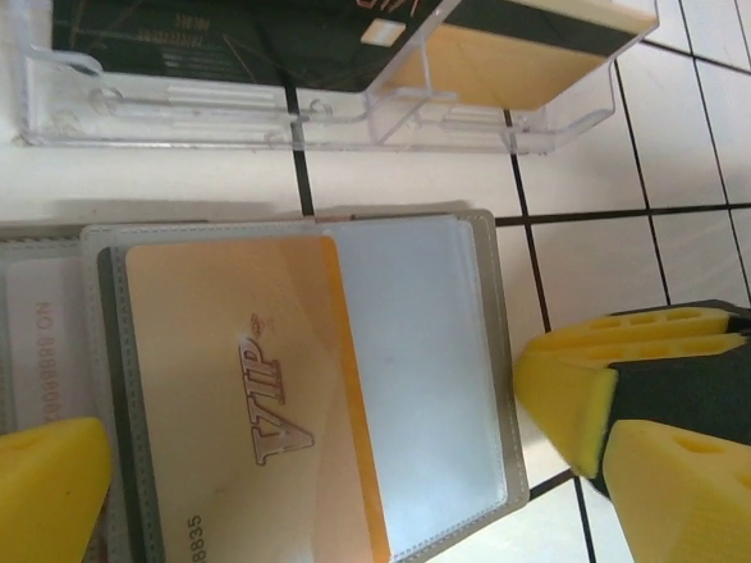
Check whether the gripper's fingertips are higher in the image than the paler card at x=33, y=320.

No.

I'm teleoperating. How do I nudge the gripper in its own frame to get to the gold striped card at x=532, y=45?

Head 5.8 centimeters to the right, 6.2 centimeters up and 11.3 centimeters forward.

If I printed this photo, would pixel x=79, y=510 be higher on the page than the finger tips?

No.

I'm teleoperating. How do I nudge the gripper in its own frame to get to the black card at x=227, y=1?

Head 3.0 centimeters to the left, 7.4 centimeters up and 5.8 centimeters forward.

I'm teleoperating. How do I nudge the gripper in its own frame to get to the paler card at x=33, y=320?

Head 7.0 centimeters to the left, 1.2 centimeters up and 2.2 centimeters forward.

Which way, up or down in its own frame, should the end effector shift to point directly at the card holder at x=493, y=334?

To aim directly at the card holder at x=493, y=334, the end effector must shift, in its own frame, down.

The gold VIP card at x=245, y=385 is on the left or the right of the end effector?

Going by the photo, left.

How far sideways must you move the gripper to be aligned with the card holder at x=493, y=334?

I'd say 4.7 centimeters to the right.

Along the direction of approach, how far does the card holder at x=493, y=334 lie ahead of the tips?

7.4 centimeters along the approach axis.

